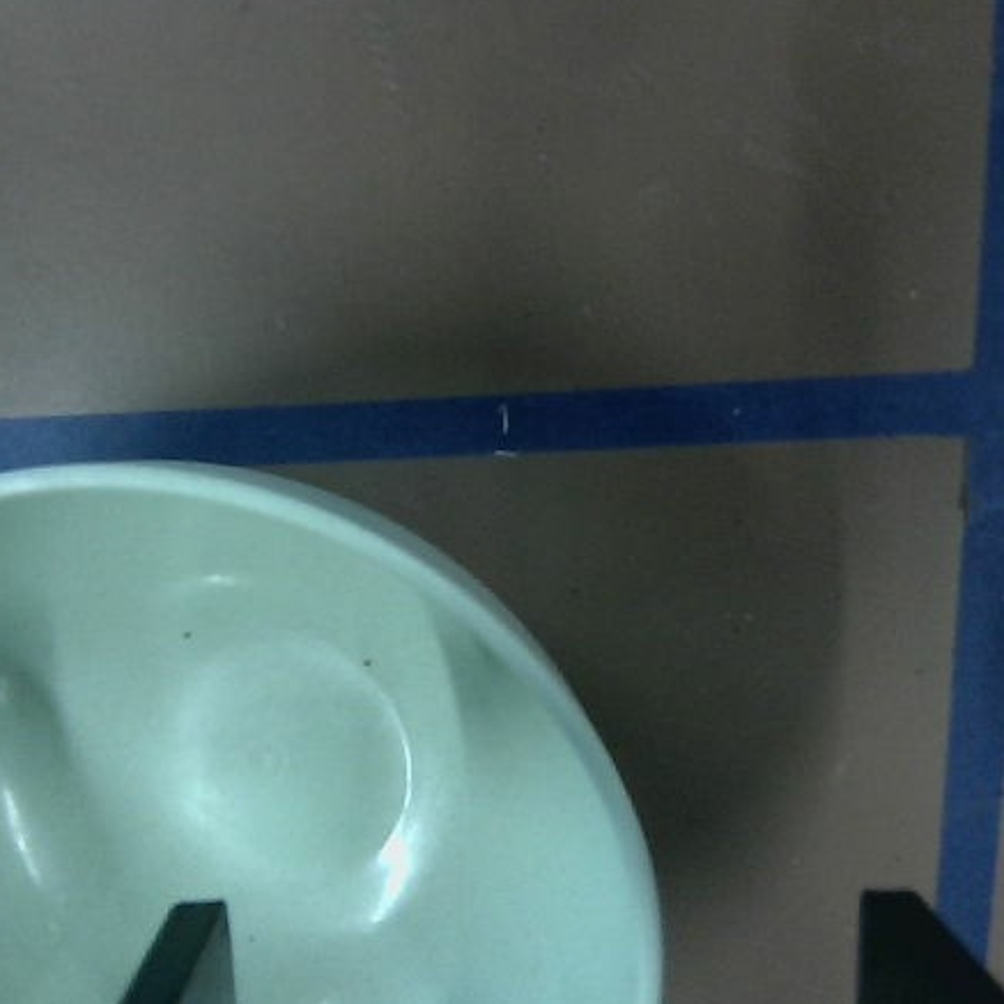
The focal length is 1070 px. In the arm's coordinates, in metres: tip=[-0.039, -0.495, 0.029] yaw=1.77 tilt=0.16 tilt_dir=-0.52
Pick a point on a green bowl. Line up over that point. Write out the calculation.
Green bowl: pixel (182, 747)
Spot straight below the gripper: (538, 916)
Offset right in the image ≈ -0.065 m
Offset up in the image ≈ 0.013 m
Image right, in the arm's axes = (cos(yaw), sin(yaw)) = (cos(1.77), sin(1.77)) = (-0.198, 0.980)
Image up, in the arm's axes = (-sin(yaw), cos(yaw)) = (-0.980, -0.198)
Move = offset right × image right + offset up × image up = -0.065 × (-0.198, 0.980) + 0.013 × (-0.980, -0.198) = (0.000, -0.066) m
Goal = tip + move = (-0.039, -0.495) + (0.000, -0.066) = (-0.039, -0.561) m
Length of the move = √(0.000² + (-0.066)²) = 0.066 m
Already lined up (within 0.02 m)? 0.066 ≥ 0.02, so no
